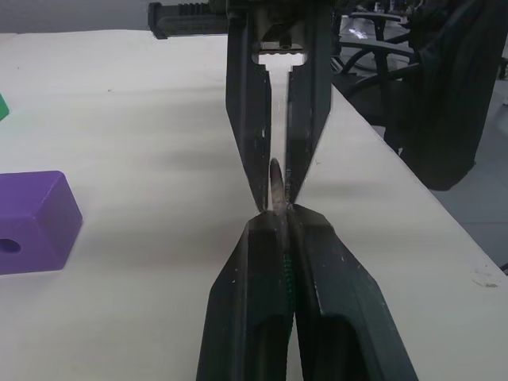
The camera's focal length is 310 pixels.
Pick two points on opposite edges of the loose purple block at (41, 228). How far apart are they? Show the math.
Actual span ≈ 4.0 cm
Opposite edges: (41, 171), (41, 271)
Span in the image = 271 − 171 = 100 px
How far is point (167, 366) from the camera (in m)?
0.095
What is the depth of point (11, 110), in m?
0.254
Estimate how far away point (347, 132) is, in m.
0.223
